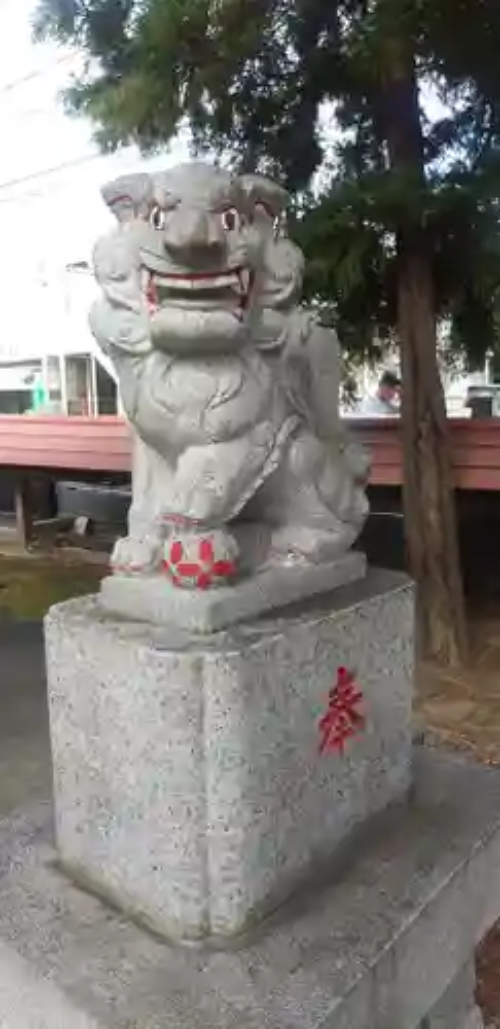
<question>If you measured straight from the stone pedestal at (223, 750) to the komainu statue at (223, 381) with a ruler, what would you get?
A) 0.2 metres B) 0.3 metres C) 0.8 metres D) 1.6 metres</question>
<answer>C)</answer>
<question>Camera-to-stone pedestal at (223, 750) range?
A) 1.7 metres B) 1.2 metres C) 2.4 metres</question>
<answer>C)</answer>
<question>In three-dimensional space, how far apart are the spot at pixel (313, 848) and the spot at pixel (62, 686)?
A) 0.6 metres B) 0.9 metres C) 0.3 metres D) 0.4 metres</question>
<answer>A)</answer>
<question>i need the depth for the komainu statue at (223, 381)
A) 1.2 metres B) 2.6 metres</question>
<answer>B)</answer>
